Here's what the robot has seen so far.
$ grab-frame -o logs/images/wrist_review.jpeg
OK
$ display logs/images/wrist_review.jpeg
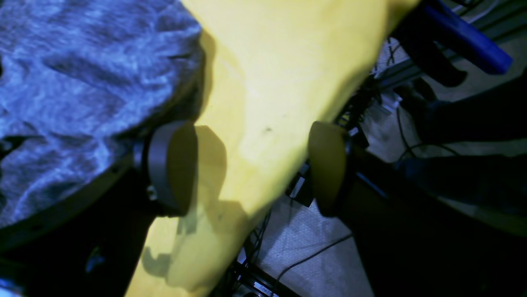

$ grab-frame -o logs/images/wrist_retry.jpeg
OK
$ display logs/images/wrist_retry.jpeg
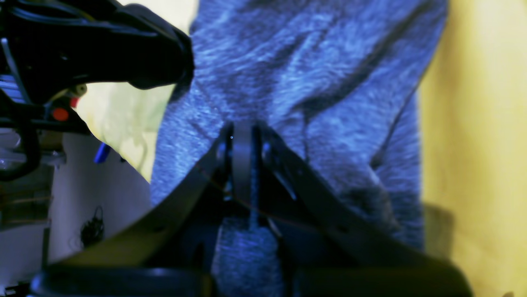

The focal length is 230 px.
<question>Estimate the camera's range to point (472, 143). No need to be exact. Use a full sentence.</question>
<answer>The estimated depth of point (472, 143) from the camera is 89 mm.</answer>
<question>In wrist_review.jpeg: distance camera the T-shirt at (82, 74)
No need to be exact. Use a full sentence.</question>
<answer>Looking through the camera, the T-shirt at (82, 74) is about 100 mm away.</answer>
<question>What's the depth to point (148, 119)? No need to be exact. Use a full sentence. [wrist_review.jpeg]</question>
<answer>The camera sees point (148, 119) at a depth of 94 mm.</answer>
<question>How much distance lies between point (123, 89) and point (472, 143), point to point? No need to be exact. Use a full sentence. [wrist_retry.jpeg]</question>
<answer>Taking depth into account, point (123, 89) and point (472, 143) are 324 mm apart.</answer>
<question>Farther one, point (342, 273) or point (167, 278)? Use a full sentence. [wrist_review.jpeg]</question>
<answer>Checking point (342, 273) against point (167, 278), the farther from the camera turns out to be point (342, 273).</answer>
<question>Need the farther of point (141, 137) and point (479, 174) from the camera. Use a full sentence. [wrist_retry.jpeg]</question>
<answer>Of the two, point (141, 137) and point (479, 174), the farther is point (141, 137).</answer>
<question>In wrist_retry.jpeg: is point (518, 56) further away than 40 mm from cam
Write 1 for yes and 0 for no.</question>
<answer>1</answer>
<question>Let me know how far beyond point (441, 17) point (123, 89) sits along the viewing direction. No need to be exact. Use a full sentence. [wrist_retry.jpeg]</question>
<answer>Relative to point (441, 17), point (123, 89) is further back by 186 mm.</answer>
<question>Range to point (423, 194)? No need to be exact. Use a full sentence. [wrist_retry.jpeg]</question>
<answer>Point (423, 194) has a depth from the camera of 101 mm.</answer>
